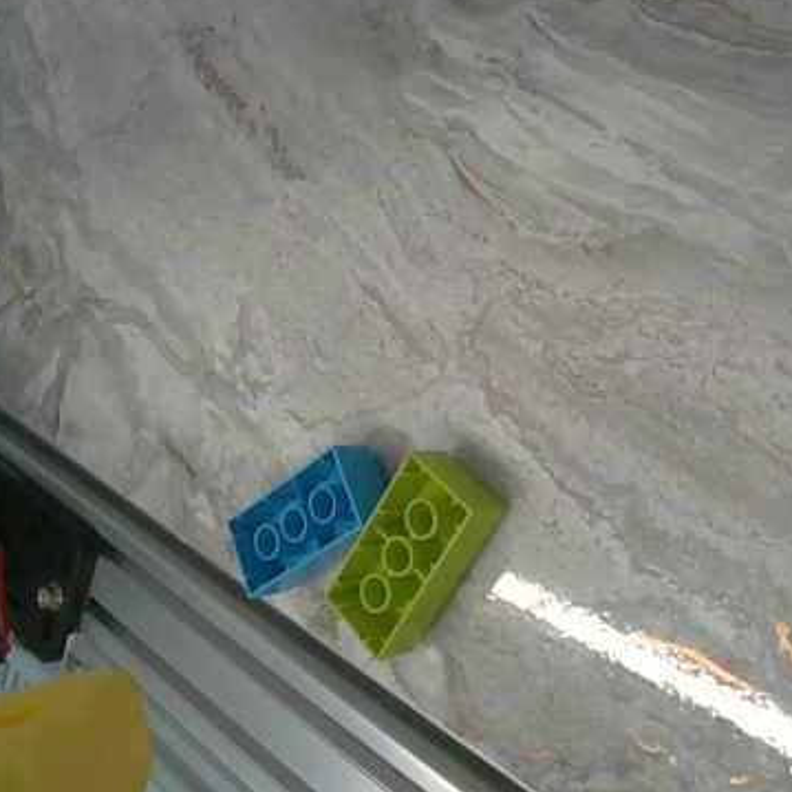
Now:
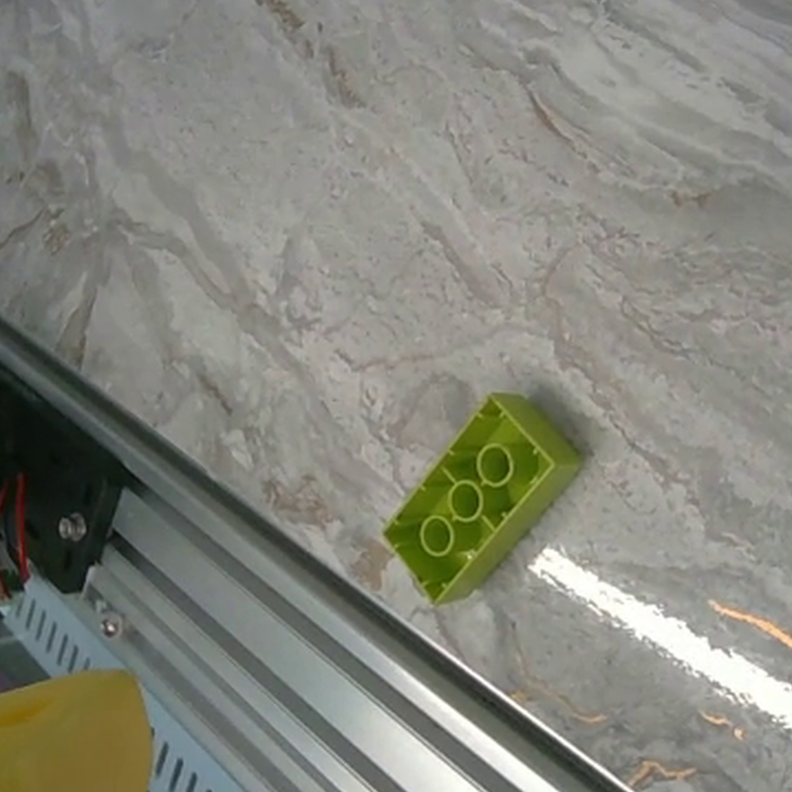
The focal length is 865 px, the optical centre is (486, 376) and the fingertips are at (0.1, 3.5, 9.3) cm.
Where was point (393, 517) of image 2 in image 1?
[336, 577]
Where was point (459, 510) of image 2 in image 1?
[393, 566]
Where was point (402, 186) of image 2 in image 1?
[341, 251]
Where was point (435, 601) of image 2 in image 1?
[378, 656]
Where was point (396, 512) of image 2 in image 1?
[338, 573]
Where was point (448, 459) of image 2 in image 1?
[379, 518]
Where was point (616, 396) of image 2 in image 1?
[542, 439]
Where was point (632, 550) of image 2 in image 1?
[565, 587]
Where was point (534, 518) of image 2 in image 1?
[467, 563]
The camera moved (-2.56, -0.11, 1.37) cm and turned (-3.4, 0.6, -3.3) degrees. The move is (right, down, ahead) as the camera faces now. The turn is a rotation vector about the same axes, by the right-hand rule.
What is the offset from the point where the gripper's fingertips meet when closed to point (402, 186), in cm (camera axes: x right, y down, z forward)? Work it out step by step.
Match in image 1: (341, 251)
Lens distortion: small
Corrected for the turn = (341, 251) rotated by (3.4, -0.6, 3.3) degrees = (339, 189)
Disparity in x = 339 − 402 = -63 px
Pixels from centre = 339 − 486 = -147 px
Depth = (focal length × move right − pixels from centre × move ahead) ÷ disparity = (865 × (-2.56) − (-147) × 1.37) ÷ (-63) = (-2214.4 − (-201.39)) ÷ (-63) = -2013.01 ÷ (-63) = 32.0 cm
Right of the camera = (x − centre x) × depth ÷ focal length = (402 − 486) × 32.0 ÷ 865 = -3.1 cm
Down from the camera = (y − centre y) × depth ÷ focal length = (186 − 376) × 32.0 ÷ 865 = -7.0 cm
From the fingertips = (right, down, depth) − fingertips = (-3.1, -7.0, 32.0) − (0.1, 3.5, 9.3) = (-3.2, -10.5, 22.7) cm
Between the fingers? no
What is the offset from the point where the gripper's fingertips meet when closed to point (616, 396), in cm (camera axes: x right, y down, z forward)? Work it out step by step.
Match in image 1: (542, 439)
Lens distortion: small
Corrected for the turn = (542, 439) rotated by (3.4, -0.6, 3.3) degrees = (531, 390)
Disparity in x = 531 − 616 = -85 px
Pixels from centre = 531 − 486 = 45 px
Depth = (focal length × move right − pixels from centre × move ahead) ÷ disparity = (865 × (-2.56) − 45 × 1.37) ÷ (-85) = (-2214.4 − 61.65) ÷ (-85) = -2276.05 ÷ (-85) = 26.8 cm
Right of the camera = (x − centre x) × depth ÷ focal length = (616 − 486) × 26.8 ÷ 865 = 4.0 cm
Down from the camera = (y − centre y) × depth ÷ focal length = (396 − 376) × 26.8 ÷ 865 = 0.6 cm
From the fingertips = (right, down, depth) − fingertips = (4.0, 0.6, 26.8) − (0.1, 3.5, 9.3) = (3.9, -2.9, 17.5) cm
Between the fingers? no
